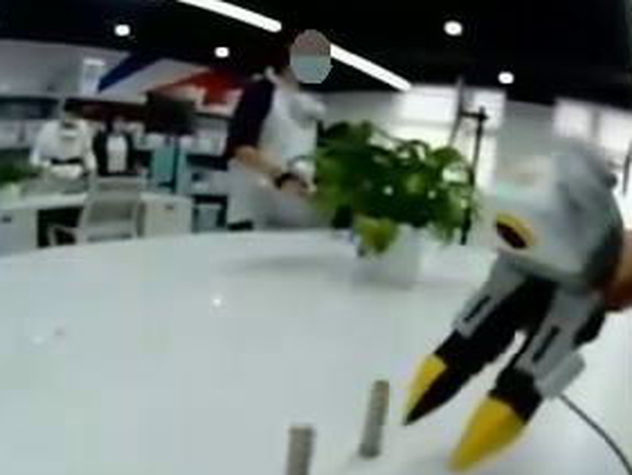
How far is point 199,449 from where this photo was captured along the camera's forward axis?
0.31 metres

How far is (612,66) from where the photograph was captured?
3785mm

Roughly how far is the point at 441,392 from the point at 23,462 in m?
0.29

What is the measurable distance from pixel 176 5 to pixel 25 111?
5.965 feet

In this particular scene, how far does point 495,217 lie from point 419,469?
0.622 feet

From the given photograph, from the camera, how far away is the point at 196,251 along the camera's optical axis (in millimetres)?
1154

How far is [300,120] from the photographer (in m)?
1.69

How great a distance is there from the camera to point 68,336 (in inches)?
19.80

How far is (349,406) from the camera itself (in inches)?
15.89

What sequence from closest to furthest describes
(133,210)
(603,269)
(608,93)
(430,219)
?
(603,269)
(430,219)
(133,210)
(608,93)

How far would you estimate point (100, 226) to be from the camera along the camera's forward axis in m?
2.87

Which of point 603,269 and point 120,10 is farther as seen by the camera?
point 120,10

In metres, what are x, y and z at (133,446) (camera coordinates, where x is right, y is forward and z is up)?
(-0.134, 0.299, -0.141)

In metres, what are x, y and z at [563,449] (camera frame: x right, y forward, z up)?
(0.225, 0.357, -0.180)

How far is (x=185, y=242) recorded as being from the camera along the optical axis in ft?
4.28

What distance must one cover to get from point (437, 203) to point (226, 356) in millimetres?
567

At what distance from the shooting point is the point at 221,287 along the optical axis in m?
0.82

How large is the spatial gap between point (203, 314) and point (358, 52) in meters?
5.12

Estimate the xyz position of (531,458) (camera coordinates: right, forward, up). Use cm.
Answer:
(18.3, 33.8, -17.6)

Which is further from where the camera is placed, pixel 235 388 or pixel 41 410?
pixel 235 388

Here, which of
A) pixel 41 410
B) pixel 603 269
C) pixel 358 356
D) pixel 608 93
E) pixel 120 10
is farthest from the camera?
pixel 120 10

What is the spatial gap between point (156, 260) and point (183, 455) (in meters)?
0.76
